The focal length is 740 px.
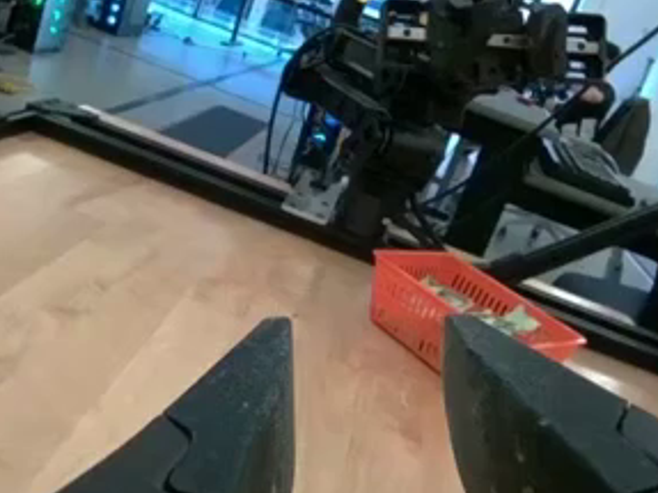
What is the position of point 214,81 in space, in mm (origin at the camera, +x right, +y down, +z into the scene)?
(-745, -1067, 4715)

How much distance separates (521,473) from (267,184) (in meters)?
0.775

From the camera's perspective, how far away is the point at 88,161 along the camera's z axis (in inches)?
29.45

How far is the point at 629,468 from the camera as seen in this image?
2.54 inches

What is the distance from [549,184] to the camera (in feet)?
4.443

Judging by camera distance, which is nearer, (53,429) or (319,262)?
(53,429)

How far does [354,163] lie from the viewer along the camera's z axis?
0.765 meters

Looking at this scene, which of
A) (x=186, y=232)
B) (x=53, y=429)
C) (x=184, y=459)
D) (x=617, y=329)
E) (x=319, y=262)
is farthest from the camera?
(x=617, y=329)

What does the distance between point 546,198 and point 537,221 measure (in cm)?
8.0

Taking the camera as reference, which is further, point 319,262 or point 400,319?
point 319,262

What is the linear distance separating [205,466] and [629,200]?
4.677 ft

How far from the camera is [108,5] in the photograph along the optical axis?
4.687 m

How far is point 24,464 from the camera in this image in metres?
0.340

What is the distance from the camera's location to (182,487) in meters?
0.061

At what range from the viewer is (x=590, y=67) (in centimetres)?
59.8

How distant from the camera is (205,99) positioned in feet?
14.294

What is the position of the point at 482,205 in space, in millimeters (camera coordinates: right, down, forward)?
(274, -76, 1347)

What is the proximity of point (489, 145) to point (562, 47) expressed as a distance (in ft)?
2.621

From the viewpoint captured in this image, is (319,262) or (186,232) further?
(319,262)

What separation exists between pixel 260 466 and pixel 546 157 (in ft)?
4.540

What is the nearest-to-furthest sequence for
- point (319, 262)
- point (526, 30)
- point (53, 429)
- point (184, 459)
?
1. point (184, 459)
2. point (53, 429)
3. point (526, 30)
4. point (319, 262)

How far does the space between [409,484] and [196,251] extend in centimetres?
29.3

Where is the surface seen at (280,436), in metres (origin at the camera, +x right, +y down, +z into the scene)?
(-0.006, 0.022, 0.086)
